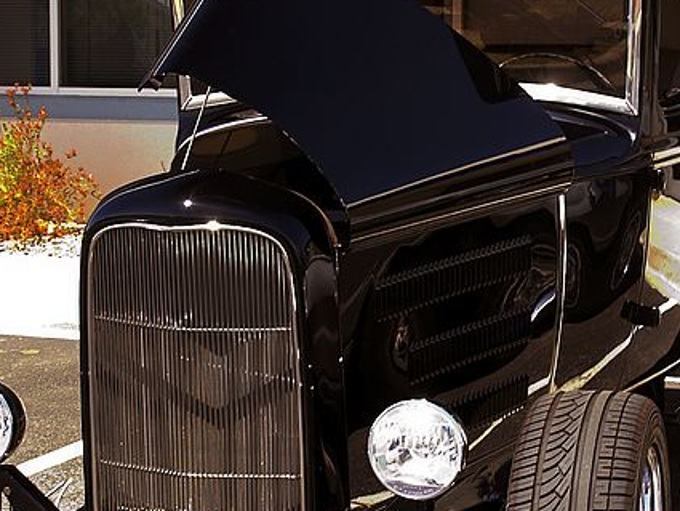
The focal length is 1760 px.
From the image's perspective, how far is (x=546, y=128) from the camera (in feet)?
14.7

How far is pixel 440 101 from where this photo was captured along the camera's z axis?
4.24 metres

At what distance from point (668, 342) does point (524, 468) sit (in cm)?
193

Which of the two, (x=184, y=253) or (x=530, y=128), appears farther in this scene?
(x=530, y=128)

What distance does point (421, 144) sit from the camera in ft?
13.4

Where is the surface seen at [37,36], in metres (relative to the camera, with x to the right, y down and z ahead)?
(-2.33, -1.68, 13.77)

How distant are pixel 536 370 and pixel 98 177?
9094 millimetres

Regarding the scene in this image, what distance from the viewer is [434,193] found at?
4.06m

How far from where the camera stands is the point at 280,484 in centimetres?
381

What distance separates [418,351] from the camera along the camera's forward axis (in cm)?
408

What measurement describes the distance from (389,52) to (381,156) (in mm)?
349

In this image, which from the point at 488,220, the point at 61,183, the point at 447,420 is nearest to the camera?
the point at 447,420

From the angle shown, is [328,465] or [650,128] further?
[650,128]

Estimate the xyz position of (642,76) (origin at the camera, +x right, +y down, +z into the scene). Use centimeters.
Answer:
(87, -51, 504)

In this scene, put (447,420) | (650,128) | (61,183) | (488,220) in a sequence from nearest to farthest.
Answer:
(447,420), (488,220), (650,128), (61,183)

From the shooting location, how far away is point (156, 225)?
149 inches

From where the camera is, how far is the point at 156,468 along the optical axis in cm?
390

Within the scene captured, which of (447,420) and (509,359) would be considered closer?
(447,420)

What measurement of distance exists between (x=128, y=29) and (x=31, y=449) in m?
7.37

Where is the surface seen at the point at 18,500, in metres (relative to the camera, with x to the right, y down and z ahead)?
(-0.75, 0.57, 4.08)

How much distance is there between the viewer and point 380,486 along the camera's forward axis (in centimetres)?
396

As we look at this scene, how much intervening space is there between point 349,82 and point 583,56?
122 cm

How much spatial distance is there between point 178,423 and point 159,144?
931 cm
